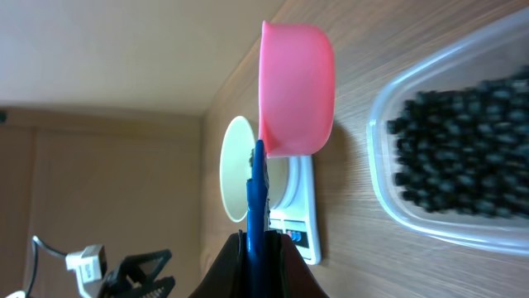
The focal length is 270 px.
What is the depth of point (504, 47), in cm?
15.4
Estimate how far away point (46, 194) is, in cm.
96.3
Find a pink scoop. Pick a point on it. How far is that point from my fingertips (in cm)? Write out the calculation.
Where the fingertips would meet: at (261, 246), depth ≈ 9.5 cm
Pink scoop: at (296, 63), depth ≈ 12.7 cm
Ahead = object depth - fingertip depth = 12.7 - 9.5 = 3.2 cm
Right of the fingertips ≈ 1.7 cm
Down from the fingertips ≈ -7.5 cm
Distance = √(ahead² + right² + down²) = √(3.2² + 1.7² + (-7.5)²) = 8.3 cm
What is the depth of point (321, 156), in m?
0.40
